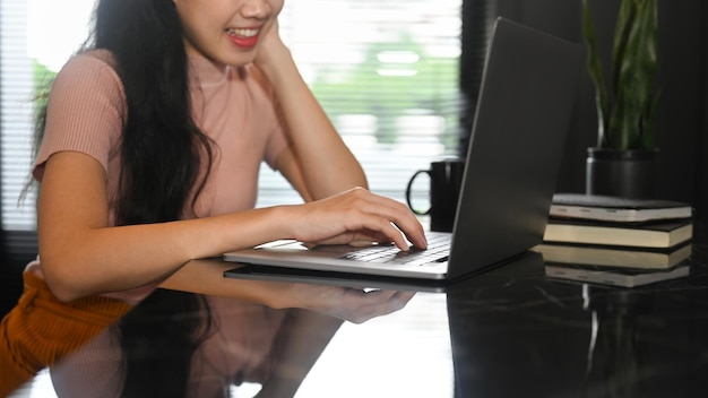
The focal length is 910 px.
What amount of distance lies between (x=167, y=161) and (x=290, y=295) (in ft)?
2.13

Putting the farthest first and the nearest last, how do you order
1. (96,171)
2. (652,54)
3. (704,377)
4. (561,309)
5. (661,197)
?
(661,197) > (652,54) > (96,171) > (561,309) > (704,377)

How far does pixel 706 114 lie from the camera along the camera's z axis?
2.45m

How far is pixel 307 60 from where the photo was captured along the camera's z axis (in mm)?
2977

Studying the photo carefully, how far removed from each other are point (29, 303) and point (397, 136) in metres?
1.84

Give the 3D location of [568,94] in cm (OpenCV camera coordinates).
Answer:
(29, -14, 121)

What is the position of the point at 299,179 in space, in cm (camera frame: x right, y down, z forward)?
(-11, -4, 184)

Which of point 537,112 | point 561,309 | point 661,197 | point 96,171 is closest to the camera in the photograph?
point 561,309

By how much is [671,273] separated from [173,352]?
0.67 meters

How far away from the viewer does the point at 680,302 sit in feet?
2.92

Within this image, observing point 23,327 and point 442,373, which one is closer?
point 442,373

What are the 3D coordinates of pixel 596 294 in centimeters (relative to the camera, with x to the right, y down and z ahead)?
(25, 10, 92)

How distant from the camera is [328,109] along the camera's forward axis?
119 inches

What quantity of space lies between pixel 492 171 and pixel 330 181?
0.77 m

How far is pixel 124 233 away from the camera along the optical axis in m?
1.13

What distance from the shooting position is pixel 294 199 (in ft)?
9.95

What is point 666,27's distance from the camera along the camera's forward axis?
8.07 feet

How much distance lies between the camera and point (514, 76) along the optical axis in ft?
3.12

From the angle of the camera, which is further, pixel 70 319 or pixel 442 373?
pixel 70 319

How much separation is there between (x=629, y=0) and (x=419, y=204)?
4.14 feet

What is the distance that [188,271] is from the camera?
42.4 inches

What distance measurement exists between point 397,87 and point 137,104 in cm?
167
